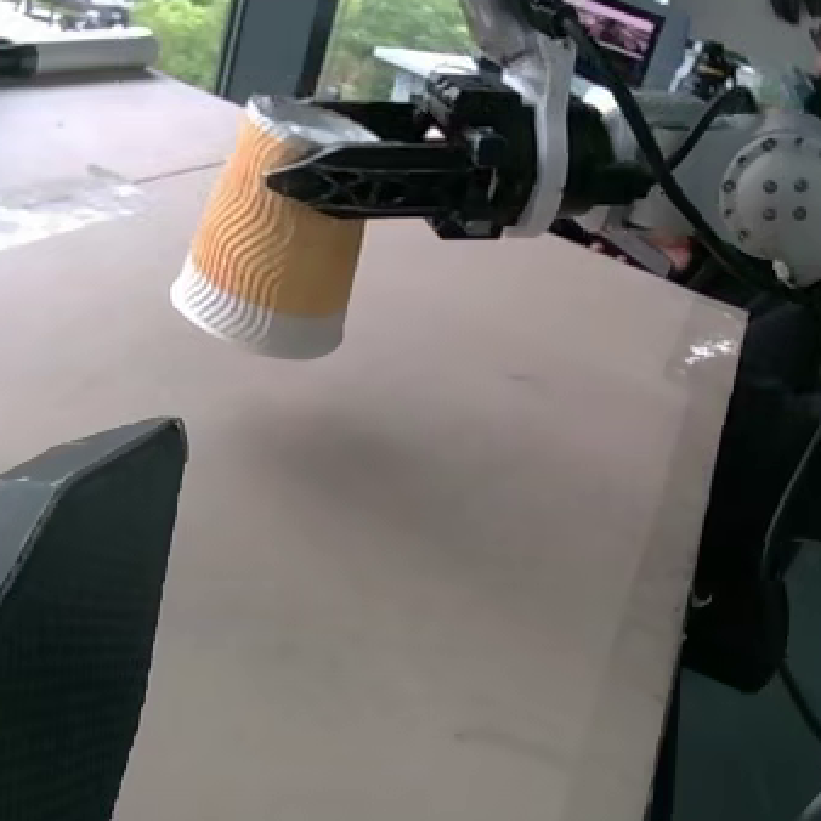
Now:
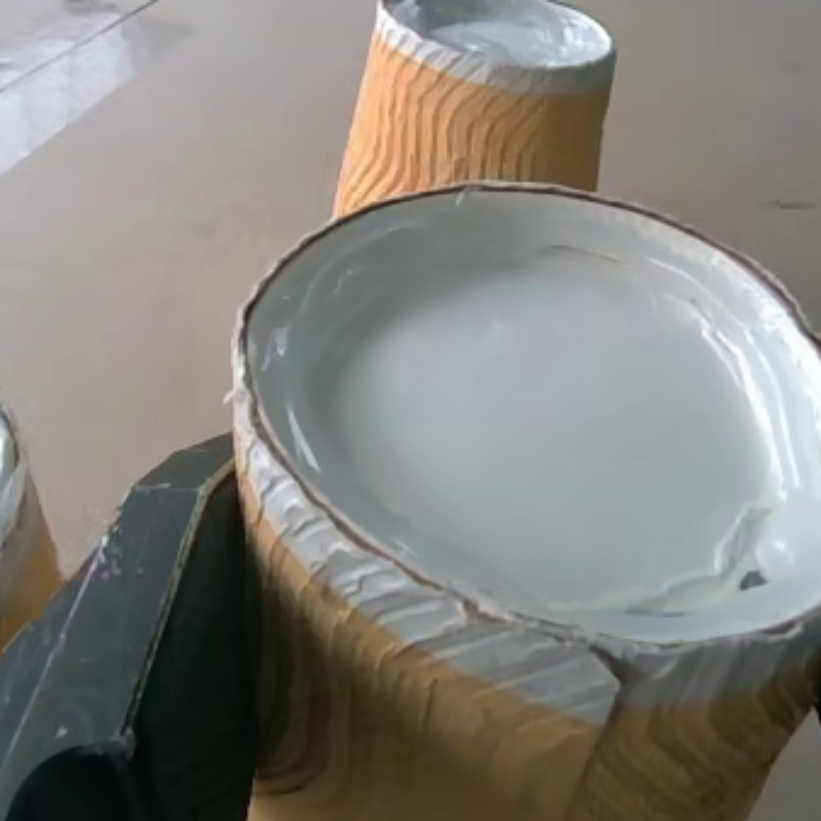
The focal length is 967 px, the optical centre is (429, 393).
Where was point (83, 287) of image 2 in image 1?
[28, 313]
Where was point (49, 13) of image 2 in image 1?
[75, 171]
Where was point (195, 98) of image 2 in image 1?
[147, 238]
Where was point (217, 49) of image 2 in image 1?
[177, 215]
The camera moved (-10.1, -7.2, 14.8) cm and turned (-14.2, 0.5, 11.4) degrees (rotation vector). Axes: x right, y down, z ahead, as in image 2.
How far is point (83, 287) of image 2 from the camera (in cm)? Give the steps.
Match in image 1: (28, 313)
Lens distortion: small
Without the rotation = (28, 313) rotated by (14.2, -0.5, -11.4) degrees = (-32, 150)
Shift in y = 150 - 287 = -137 px
Pixels from centre = 150 - 393 = -243 px
Depth = (focal length * move down - pixels from centre * move ahead) / shift = (967 * (-7.2) - (-243) * 14.8) / (-137) = (-6962.4 - (-3596.4)) / (-137) = -3366 / (-137) = 24.6 cm
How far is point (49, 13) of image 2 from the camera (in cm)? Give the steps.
Match in image 1: (75, 171)
Lens distortion: small
Without the rotation = (75, 171) rotated by (14.2, -0.5, -11.4) degrees = (-30, -16)
Shift in x = -30 - 49 = -79 px
Pixels from centre = -30 - 429 = -459 px
Depth = (focal length * move right - pixels from centre * move ahead) / shift = (967 * (-10.1) - (-459) * 14.8) / (-79) = (-9766.7 - (-6793.2)) / (-79) = -2973.5 / (-79) = 37.6 cm
